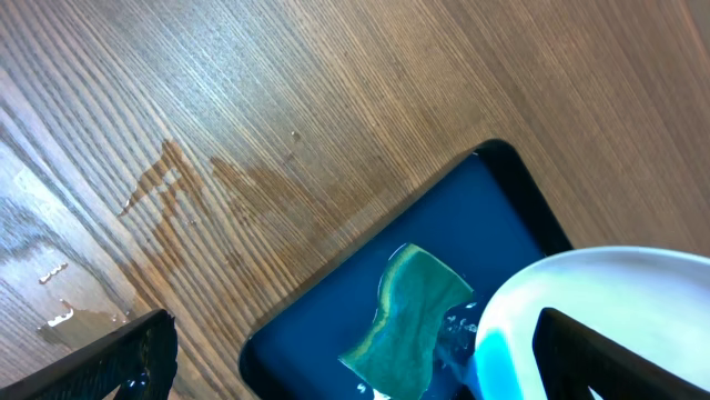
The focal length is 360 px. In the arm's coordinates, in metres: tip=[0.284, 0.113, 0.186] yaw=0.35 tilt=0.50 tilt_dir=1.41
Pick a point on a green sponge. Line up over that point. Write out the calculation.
Green sponge: pixel (423, 288)
Spot straight below the gripper: (290, 236)
Gap right in the image ≈ 0.101 m
Gap up in the image ≈ -0.040 m
Image right, in the arm's axes = (cos(yaw), sin(yaw)) = (cos(0.35), sin(0.35)) = (0.939, 0.343)
Image up, in the arm's axes = (-sin(yaw), cos(yaw)) = (-0.343, 0.939)
Move = gap right * image right + gap up * image up = 0.101 * (0.939, 0.343) + (-0.040) * (-0.343, 0.939) = (0.109, -0.003) m
New position = tip + move = (0.284, 0.113) + (0.109, -0.003) = (0.393, 0.110) m
Length of the move = sqrt(0.109^2 + (-0.003)^2) = 0.109 m
Already lined up (within 0.02 m)? 0.109 >= 0.02, so no
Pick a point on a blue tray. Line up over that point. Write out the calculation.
Blue tray: pixel (479, 221)
Spot straight below the gripper: (290, 236)
Gap right in the image ≈ 0.168 m
Gap up in the image ≈ 0.009 m
Image right, in the arm's axes = (cos(yaw), sin(yaw)) = (cos(0.35), sin(0.35)) = (0.939, 0.343)
Image up, in the arm's axes = (-sin(yaw), cos(yaw)) = (-0.343, 0.939)
Move = gap right * image right + gap up * image up = 0.168 * (0.939, 0.343) + 0.009 * (-0.343, 0.939) = (0.155, 0.066) m
New position = tip + move = (0.284, 0.113) + (0.155, 0.066) = (0.439, 0.179) m
Length of the move = sqrt(0.155^2 + 0.066^2) = 0.168 m
Already lined up (within 0.02 m)? 0.168 >= 0.02, so no
